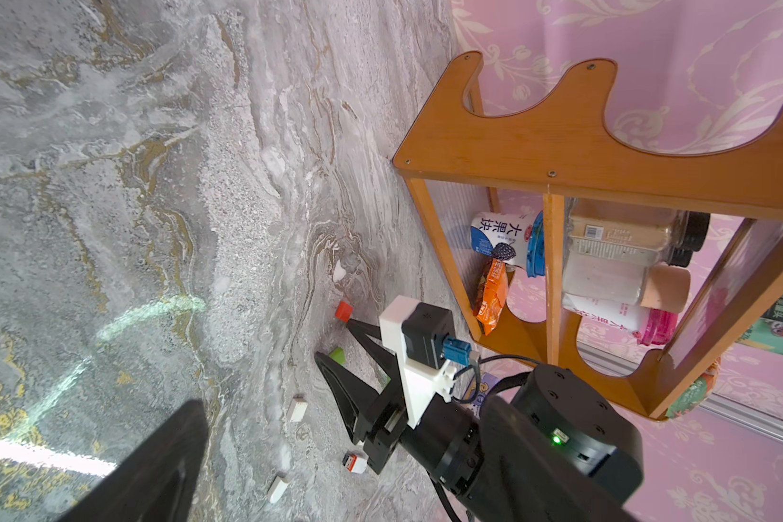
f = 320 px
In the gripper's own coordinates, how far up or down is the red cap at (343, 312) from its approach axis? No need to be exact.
down: 0.13 m
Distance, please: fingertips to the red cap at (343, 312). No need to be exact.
0.24 m
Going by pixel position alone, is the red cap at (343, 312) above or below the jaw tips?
above
